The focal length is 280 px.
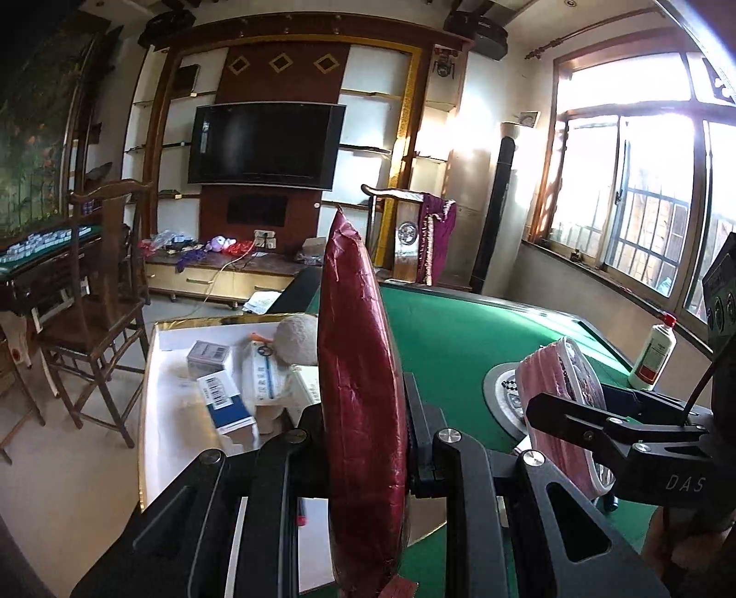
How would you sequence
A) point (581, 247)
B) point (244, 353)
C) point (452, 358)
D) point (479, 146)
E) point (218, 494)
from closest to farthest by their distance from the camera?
point (218, 494)
point (244, 353)
point (452, 358)
point (581, 247)
point (479, 146)

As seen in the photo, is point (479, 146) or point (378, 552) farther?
point (479, 146)

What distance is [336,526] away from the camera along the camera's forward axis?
65mm

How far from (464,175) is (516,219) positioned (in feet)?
1.810

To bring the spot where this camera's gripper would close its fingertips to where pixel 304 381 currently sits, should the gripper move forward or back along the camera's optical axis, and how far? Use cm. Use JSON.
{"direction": "forward", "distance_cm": 10.6}

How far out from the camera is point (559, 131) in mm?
1465

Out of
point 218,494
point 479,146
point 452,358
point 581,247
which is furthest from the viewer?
point 479,146

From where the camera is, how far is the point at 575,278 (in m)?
1.419

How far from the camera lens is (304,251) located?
78.50 inches

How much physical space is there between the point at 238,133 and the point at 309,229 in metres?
0.986

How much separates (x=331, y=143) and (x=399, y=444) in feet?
6.940

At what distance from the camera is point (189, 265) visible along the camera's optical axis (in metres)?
1.721

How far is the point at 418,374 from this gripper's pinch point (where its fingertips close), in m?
0.271

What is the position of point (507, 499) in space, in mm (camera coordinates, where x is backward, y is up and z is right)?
(-61, -54, 40)

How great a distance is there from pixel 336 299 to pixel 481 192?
235.2 centimetres

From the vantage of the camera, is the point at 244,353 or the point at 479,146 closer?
the point at 244,353

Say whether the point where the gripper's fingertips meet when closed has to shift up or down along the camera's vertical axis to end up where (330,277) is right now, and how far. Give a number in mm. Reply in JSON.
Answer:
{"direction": "up", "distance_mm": 46}

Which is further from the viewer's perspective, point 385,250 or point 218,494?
point 385,250

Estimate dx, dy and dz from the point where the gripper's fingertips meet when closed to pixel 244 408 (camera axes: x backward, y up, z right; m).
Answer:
(-0.078, -0.045, -0.103)

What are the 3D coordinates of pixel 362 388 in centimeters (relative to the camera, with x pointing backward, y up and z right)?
(-7.6, -2.1, -0.2)

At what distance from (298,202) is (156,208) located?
1.372 m

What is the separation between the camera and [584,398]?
112 mm

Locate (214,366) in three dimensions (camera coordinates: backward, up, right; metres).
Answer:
(-0.251, -0.055, -0.155)

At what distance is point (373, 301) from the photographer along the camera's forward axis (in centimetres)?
9.0

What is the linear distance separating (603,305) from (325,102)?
232.6cm

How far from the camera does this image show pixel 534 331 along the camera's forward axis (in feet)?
1.967

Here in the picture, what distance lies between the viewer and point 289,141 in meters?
1.731
